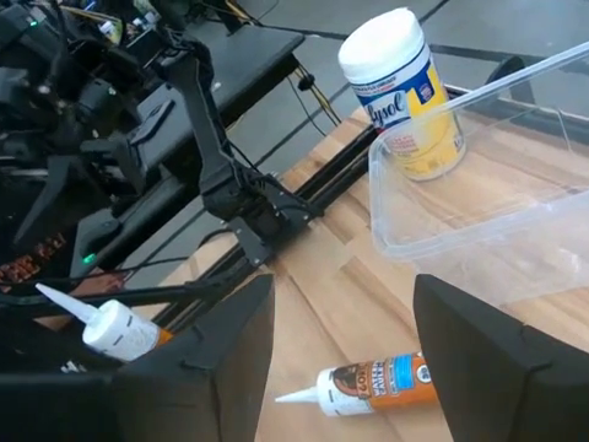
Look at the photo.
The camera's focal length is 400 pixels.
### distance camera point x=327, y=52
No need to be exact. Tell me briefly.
By my estimate, point x=327, y=52 is 341 centimeters from the camera.

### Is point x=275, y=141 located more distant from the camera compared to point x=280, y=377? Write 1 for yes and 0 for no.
1

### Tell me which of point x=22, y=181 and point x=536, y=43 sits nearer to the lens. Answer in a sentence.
Of the two, point x=22, y=181 and point x=536, y=43, the one nearest the camera is point x=22, y=181.

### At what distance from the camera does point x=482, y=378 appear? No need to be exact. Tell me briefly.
The image puts point x=482, y=378 at a depth of 7 centimeters.

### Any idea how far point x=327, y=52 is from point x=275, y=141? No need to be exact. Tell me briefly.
Point x=327, y=52 and point x=275, y=141 are 111 centimeters apart.

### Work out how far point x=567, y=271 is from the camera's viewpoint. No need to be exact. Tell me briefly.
The distance between the lens and point x=567, y=271 is 35 centimeters.

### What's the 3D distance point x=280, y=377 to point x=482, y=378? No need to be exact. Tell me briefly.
distance from point x=280, y=377 to point x=482, y=378 is roughly 47 centimeters

